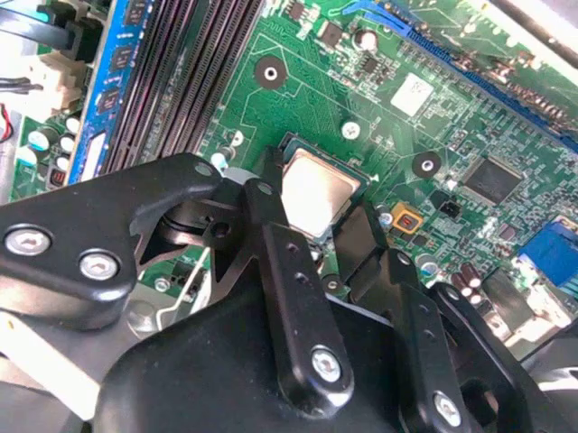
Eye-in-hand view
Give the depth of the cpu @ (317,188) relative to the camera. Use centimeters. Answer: 15.1
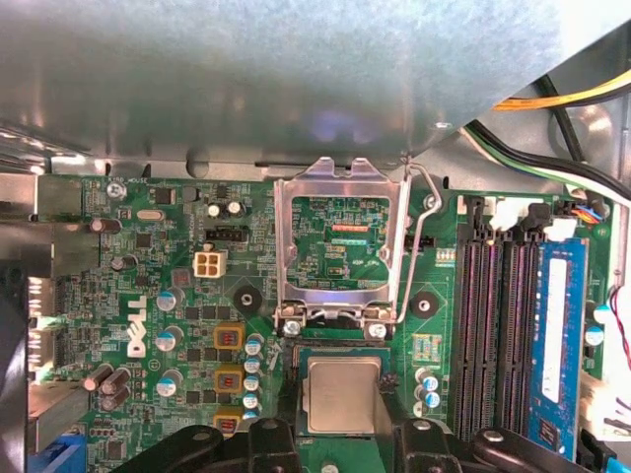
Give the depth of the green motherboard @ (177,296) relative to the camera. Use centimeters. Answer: 16.3
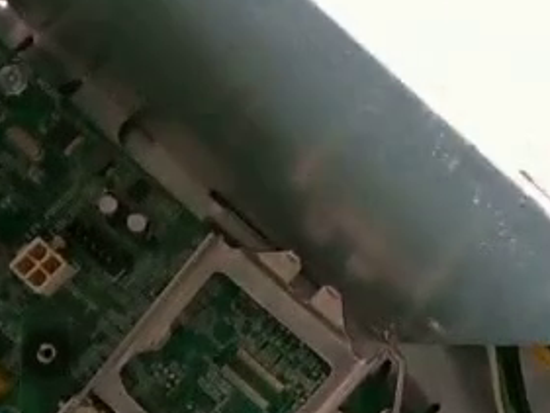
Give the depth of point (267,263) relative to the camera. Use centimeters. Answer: 17.8
